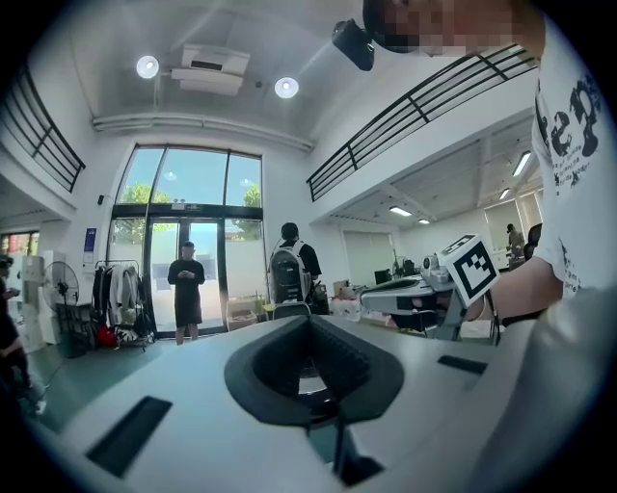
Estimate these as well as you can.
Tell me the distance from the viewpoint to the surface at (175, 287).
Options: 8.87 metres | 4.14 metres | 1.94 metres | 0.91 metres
1.94 metres

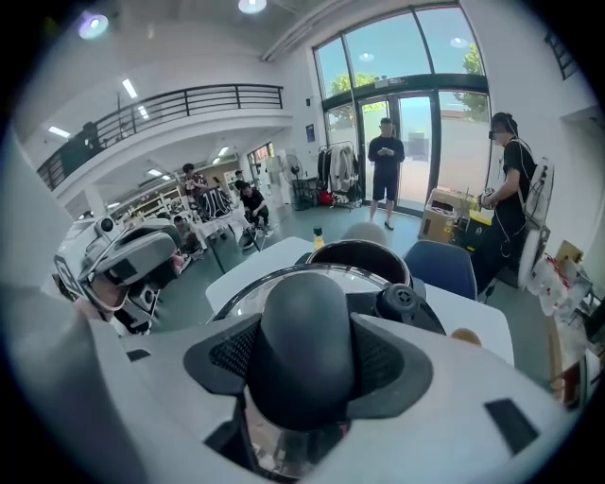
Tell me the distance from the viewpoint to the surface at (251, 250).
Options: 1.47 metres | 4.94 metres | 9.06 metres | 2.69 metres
2.69 metres

